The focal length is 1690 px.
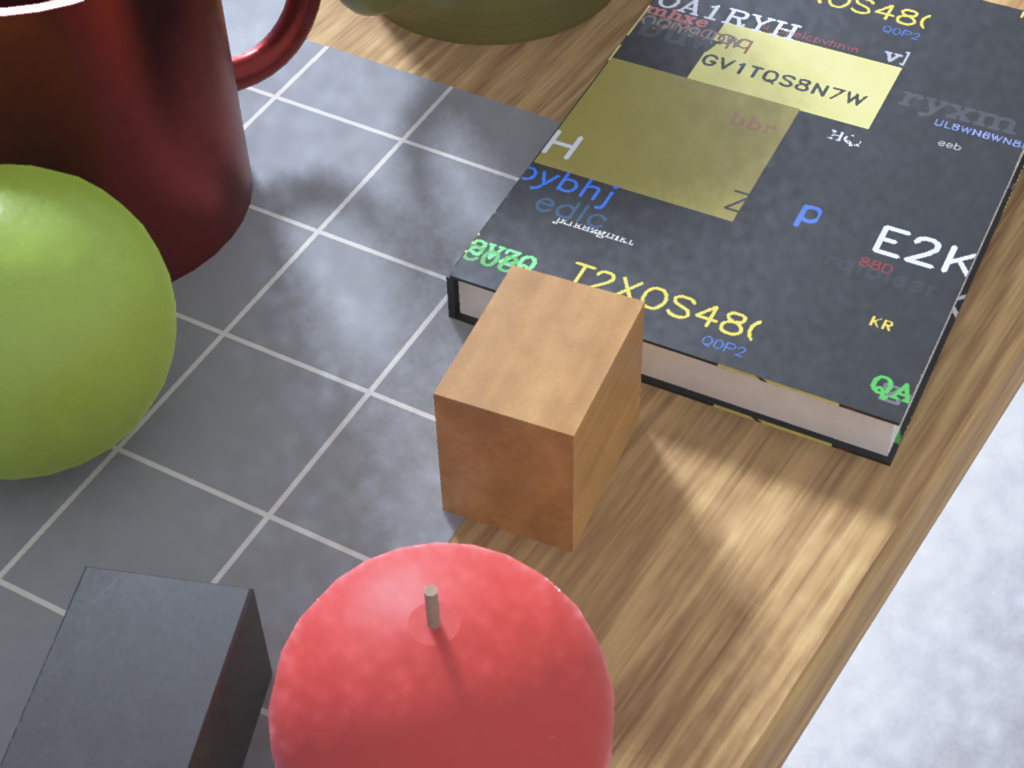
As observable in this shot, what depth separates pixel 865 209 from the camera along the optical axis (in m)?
0.452

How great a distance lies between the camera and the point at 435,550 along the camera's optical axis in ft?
1.071

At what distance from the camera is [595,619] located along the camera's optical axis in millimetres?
383

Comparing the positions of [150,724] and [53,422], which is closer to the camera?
[150,724]

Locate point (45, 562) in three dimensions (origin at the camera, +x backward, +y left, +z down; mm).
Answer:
(-397, 110, 42)

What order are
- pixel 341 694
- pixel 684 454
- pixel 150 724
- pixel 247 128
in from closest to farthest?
pixel 341 694 → pixel 150 724 → pixel 684 454 → pixel 247 128

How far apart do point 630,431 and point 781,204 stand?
0.270 ft

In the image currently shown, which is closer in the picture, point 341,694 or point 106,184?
point 341,694

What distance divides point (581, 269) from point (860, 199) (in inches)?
3.16

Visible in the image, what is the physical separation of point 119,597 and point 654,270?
0.165 meters

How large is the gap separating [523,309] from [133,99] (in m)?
0.112

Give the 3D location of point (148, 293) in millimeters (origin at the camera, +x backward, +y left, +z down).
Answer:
(-389, 84, -21)

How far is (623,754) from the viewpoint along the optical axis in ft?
1.180

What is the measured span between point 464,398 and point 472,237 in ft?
0.352

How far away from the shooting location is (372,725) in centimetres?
30.0

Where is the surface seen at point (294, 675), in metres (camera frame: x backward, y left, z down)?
(-0.314, 0.041, 0.054)

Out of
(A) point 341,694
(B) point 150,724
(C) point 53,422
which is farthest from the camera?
(C) point 53,422

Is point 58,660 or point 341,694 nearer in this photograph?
point 341,694

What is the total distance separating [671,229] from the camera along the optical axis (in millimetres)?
449

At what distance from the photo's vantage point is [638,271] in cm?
43.8

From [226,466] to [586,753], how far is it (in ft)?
0.468

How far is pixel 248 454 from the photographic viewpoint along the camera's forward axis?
419 millimetres

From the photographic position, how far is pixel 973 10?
51.3 cm
